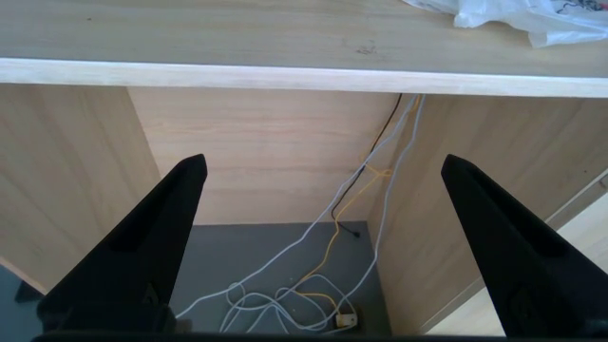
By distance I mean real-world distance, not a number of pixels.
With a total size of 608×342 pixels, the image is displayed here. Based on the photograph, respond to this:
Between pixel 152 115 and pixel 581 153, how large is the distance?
870 mm

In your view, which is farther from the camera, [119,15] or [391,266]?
[391,266]

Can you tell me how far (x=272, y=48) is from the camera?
236 mm

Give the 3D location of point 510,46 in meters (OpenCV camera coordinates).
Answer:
(0.189, -0.122, 0.280)

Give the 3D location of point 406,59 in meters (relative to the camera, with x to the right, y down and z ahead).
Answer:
(0.084, -0.098, 0.251)

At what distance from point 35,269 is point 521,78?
66.6 cm

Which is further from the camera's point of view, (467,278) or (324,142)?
(324,142)

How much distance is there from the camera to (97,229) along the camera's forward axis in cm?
64.7

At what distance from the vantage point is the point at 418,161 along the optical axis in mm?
813

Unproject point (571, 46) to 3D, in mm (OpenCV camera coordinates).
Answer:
(251, -126, 288)

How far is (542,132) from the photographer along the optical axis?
46.1cm

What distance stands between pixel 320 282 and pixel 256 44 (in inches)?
37.96

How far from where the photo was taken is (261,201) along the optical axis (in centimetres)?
111.4

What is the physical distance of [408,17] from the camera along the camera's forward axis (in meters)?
0.29

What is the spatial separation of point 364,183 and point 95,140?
0.77m

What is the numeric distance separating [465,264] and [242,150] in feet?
2.11

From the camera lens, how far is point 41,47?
21.3cm

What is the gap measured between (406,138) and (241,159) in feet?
1.59

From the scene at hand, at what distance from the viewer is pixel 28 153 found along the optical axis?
45.7cm

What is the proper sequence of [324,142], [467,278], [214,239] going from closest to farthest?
[467,278]
[324,142]
[214,239]

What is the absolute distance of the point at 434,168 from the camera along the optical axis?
746mm

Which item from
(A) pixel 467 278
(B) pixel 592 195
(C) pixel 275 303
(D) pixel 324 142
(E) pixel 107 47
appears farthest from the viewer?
(C) pixel 275 303

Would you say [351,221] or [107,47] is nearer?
[107,47]
